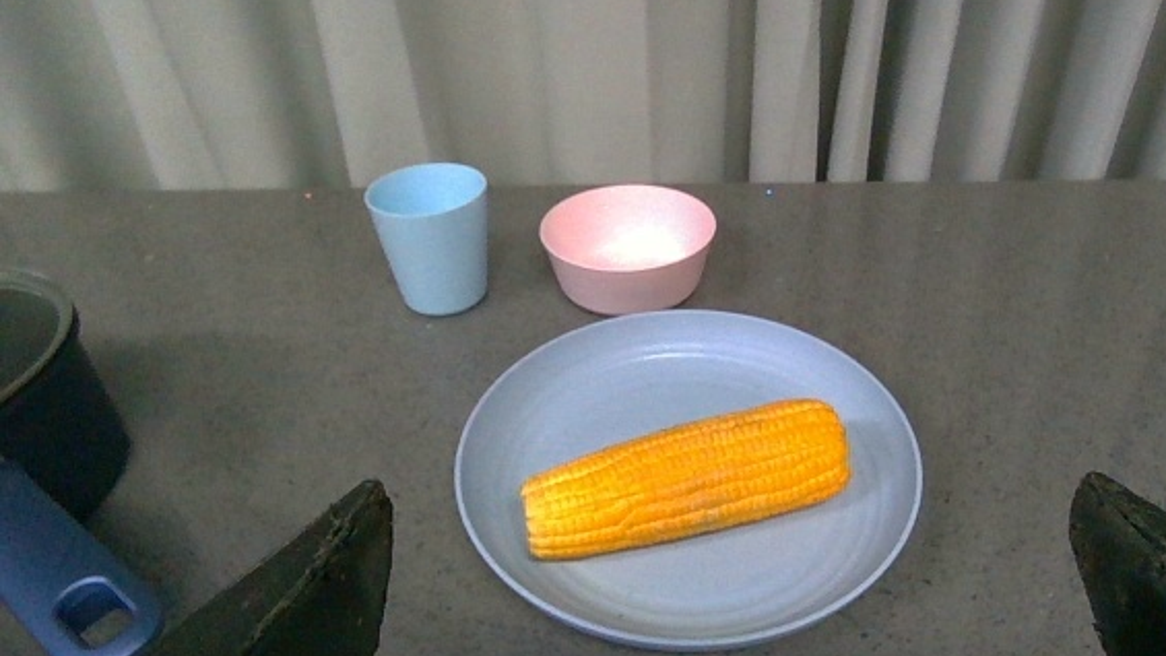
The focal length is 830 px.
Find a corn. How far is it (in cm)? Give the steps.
Pixel: (750, 465)
Opposite edges: (526, 518), (847, 442)
Apparent span = sqrt((847 - 526)^2 + (518 - 442)^2) = 330 px
Actual span: about 15.0 cm
Depth = focal length * actual span / apparent span = 830 * 15.0 / 330 = 37.7 cm
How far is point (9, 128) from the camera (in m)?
0.699
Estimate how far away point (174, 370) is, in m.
0.507
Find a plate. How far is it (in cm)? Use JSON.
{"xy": [616, 378], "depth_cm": 47.7}
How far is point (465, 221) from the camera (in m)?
0.513
